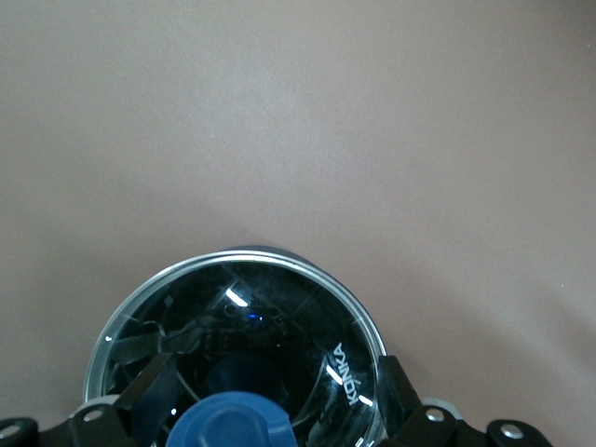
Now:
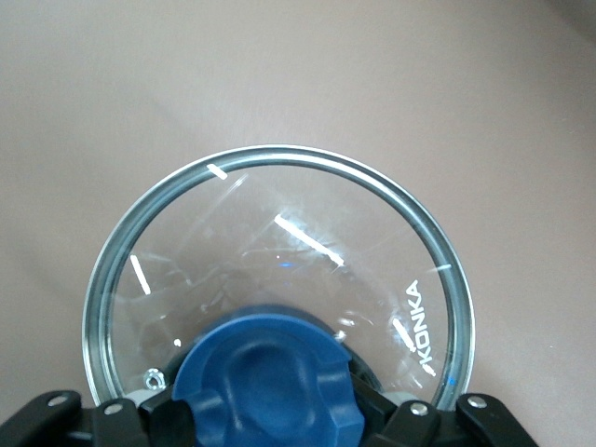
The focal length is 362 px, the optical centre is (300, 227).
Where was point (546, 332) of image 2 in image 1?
[557, 270]
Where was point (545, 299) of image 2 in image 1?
[556, 233]
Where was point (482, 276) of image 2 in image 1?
[487, 209]
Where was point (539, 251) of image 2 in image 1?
[550, 181]
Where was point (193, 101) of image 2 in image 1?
[157, 21]
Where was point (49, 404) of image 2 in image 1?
on the gripper
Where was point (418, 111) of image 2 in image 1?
[412, 25]
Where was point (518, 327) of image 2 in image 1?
[526, 264]
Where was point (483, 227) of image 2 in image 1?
[487, 155]
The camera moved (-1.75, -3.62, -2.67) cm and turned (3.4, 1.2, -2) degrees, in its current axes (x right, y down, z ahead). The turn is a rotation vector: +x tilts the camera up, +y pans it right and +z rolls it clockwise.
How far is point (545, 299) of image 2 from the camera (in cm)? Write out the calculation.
In image 1: (556, 233)
Lens distortion: small
With the camera's turn undone = (556, 233) rotated by (-3.4, -1.2, 2) degrees = (545, 263)
Shift in y = 263 − 299 = -36 px
Pixels from centre = 263 − 227 = 36 px
Depth = (focal length × move down − pixels from centre × move ahead) ÷ shift = (362 × (-3.62) − 36 × (-2.67)) ÷ (-36) = (-1310.44 − (-96.12)) ÷ (-36) = -1214.32 ÷ (-36) = 33.7 cm
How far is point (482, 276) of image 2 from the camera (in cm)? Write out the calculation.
In image 1: (487, 209)
Lens distortion: small
With the camera's turn undone = (487, 209) rotated by (-3.4, -1.2, 2) degrees = (478, 237)
Shift in y = 237 − 276 = -39 px
Pixels from centre = 237 − 227 = 10 px
Depth = (focal length × move down − pixels from centre × move ahead) ÷ shift = (362 × (-3.62) − 10 × (-2.67)) ÷ (-39) = (-1310.44 − (-26.7)) ÷ (-39) = -1283.74 ÷ (-39) = 32.9 cm
